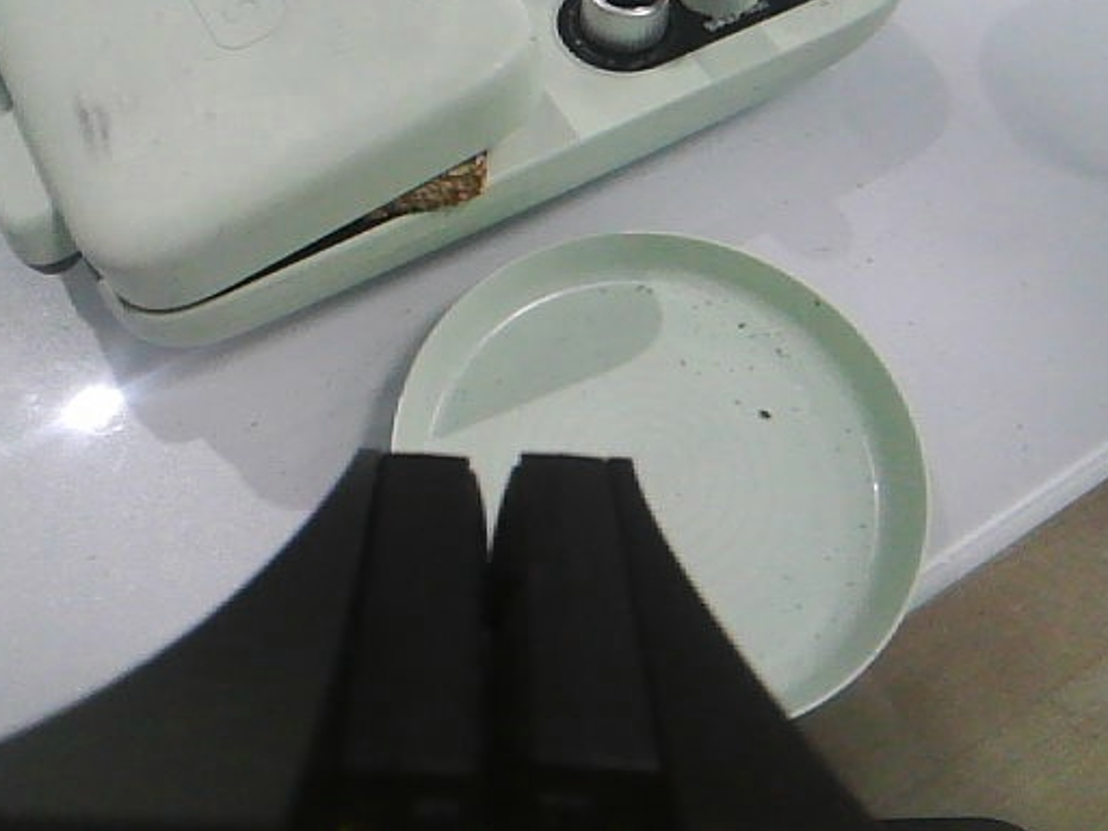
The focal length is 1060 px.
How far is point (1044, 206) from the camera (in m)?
0.447
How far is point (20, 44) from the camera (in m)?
0.359
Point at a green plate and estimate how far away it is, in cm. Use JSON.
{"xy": [658, 349], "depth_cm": 40.6}
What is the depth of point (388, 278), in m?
0.427
